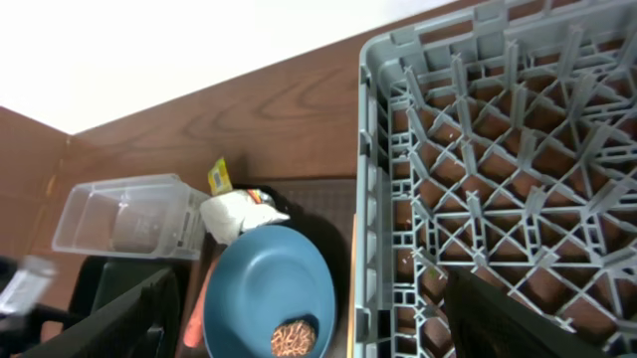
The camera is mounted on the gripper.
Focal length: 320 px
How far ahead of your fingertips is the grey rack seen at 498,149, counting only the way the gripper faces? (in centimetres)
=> Roughly 28.2 centimeters ahead of the tips.
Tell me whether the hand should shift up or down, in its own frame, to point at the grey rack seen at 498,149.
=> Move the gripper down.
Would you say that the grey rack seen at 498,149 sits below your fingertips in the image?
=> No.
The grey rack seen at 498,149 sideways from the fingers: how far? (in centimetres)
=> About 21.0 centimeters right.
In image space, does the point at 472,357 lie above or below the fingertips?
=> In the photo, the point at 472,357 is below the fingertips.
